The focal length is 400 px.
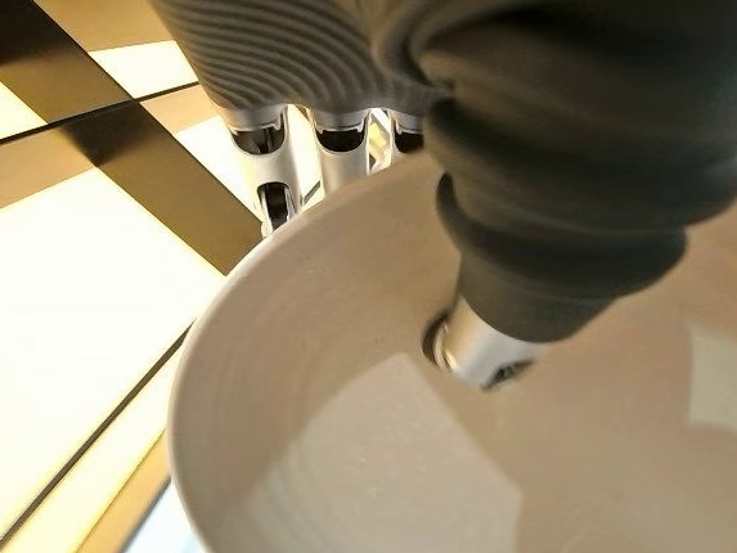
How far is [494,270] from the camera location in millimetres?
70

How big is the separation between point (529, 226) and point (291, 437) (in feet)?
0.35

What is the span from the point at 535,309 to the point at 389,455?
0.10 meters

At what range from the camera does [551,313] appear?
0.07 meters

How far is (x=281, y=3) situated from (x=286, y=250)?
5.3cm

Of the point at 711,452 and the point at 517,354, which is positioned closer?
the point at 517,354

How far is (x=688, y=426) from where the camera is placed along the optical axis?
0.14 meters

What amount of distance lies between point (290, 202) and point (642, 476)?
0.16 metres

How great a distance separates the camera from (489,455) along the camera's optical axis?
0.502 feet

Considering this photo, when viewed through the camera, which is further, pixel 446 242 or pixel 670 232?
pixel 446 242

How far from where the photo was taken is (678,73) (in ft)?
0.14

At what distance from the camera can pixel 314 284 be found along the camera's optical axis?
113 millimetres

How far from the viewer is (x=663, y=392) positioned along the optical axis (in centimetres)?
14.1

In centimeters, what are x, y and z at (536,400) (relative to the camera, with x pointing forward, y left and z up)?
(15.1, -6.5, -4.8)

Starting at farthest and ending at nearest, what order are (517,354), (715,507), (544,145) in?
1. (715,507)
2. (517,354)
3. (544,145)

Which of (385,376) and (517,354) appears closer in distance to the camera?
(517,354)

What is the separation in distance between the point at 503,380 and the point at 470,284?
0.04 m

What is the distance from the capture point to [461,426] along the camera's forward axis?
0.15 m

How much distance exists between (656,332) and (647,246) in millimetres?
101

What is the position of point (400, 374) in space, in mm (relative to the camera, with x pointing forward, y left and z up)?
(139, -11, -35)

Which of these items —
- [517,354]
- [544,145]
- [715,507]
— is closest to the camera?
[544,145]

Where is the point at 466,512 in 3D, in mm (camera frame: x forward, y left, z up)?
(150, -38, -91)

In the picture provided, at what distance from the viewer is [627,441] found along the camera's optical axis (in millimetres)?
145
